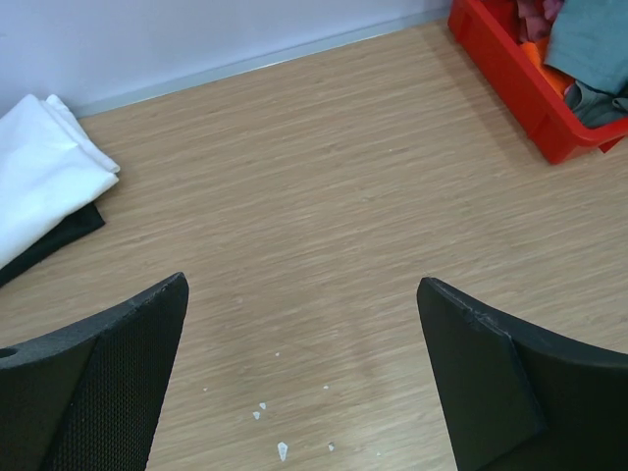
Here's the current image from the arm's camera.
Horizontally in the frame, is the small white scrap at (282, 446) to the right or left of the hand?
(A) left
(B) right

A

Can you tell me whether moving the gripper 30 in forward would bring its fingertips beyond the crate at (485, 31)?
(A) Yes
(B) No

A

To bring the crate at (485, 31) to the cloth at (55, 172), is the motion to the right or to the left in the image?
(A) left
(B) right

A

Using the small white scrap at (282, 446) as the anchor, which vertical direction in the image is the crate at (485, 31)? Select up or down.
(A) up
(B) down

A

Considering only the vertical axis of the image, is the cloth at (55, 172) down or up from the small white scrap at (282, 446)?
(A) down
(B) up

B

